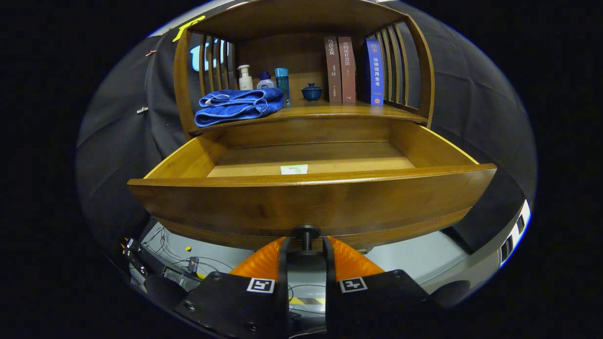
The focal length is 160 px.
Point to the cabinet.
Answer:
(304,21)

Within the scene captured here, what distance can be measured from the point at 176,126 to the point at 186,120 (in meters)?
0.93

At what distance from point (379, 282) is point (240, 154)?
444 mm

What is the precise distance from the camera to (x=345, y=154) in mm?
373

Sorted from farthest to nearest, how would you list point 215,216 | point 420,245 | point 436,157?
point 420,245 > point 436,157 > point 215,216

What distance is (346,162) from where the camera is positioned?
1.126ft

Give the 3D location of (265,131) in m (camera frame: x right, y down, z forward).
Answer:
(-0.099, -0.120, 0.423)

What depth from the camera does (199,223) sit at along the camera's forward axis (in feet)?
0.49

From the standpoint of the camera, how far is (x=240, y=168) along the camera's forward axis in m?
0.36

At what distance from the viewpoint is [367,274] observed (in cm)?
6.9

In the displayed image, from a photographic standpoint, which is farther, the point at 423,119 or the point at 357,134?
the point at 357,134

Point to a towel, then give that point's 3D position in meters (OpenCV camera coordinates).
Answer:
(238,105), at (-0.124, -0.145, 0.275)

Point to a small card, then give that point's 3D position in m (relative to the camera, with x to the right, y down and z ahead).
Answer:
(293, 169), at (-0.016, 0.001, 0.335)

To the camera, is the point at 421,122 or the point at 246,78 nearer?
the point at 421,122

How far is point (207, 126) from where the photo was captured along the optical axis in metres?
0.29

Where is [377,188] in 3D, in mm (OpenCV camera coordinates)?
(59, 16, 113)

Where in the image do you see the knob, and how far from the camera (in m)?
(306, 233), 0.132 m

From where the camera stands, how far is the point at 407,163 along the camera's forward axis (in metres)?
0.31

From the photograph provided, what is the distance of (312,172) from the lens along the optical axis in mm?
324

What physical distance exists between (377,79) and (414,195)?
1.340ft

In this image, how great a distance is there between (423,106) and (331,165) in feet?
0.88
